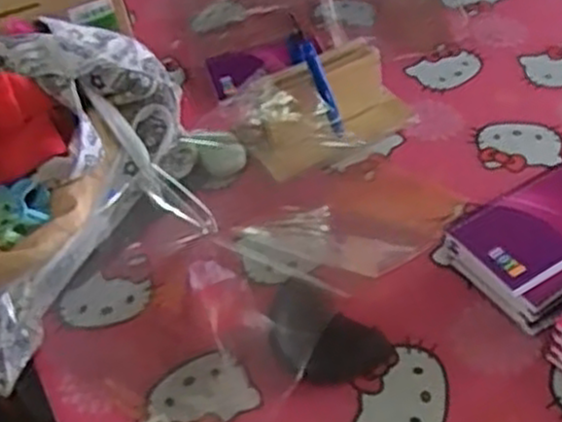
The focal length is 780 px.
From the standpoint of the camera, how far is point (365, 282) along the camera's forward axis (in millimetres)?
633

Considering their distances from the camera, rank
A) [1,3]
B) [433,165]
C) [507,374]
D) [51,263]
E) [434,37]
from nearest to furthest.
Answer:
[507,374] < [51,263] < [433,165] < [434,37] < [1,3]

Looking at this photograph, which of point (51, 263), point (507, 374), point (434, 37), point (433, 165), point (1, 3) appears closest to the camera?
point (507, 374)

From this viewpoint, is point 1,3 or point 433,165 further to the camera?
point 1,3

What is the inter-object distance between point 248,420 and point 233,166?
262 mm

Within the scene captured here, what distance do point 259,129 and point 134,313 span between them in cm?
20.3

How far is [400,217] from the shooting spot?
2.220ft

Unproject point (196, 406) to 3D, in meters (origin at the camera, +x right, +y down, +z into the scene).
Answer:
(-0.060, 0.143, 0.588)

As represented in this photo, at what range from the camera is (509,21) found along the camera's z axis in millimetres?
871

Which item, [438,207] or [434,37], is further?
[434,37]

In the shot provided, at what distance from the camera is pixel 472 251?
0.59 metres

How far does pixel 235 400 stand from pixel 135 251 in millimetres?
179

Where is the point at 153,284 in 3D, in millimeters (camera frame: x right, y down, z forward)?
(-107, 61, 677)

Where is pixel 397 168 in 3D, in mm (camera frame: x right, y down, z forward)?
(110, -40, 726)

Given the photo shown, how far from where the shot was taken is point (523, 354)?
1.861 ft

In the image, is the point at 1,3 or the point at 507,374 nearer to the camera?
the point at 507,374

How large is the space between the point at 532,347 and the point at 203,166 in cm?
34.6

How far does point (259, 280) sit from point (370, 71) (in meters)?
0.24

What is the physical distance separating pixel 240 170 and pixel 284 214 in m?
0.07

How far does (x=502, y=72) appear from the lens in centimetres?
81.0

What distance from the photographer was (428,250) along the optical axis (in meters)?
0.65

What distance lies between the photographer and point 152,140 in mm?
746

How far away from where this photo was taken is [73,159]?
688mm
